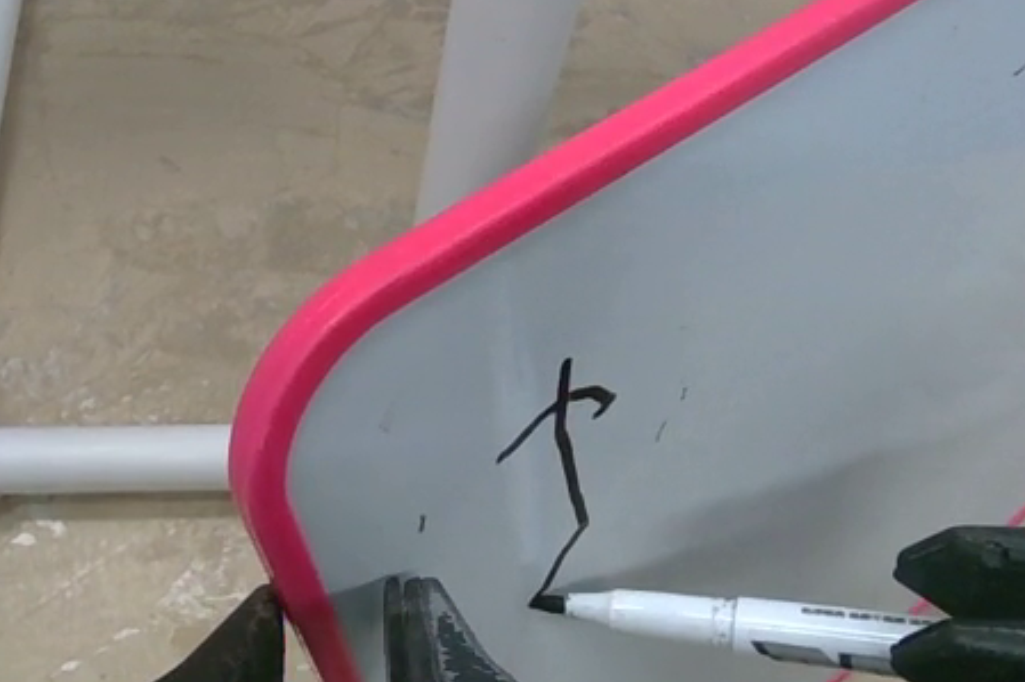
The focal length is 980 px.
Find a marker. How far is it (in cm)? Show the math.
Location: (813, 635)
Endpoints: (535, 600), (891, 644)
Span in the image = √((891 - 535)² + (644 - 600)²) = 359 px
Real span ≈ 5.8 cm
Depth = focal length · real span / span in the image = 980 · 5.8 / 359 = 15.8 cm
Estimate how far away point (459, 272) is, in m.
0.12
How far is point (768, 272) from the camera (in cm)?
15.9
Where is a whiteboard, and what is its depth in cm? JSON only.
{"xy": [854, 258], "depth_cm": 17.3}
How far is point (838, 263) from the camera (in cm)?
17.0
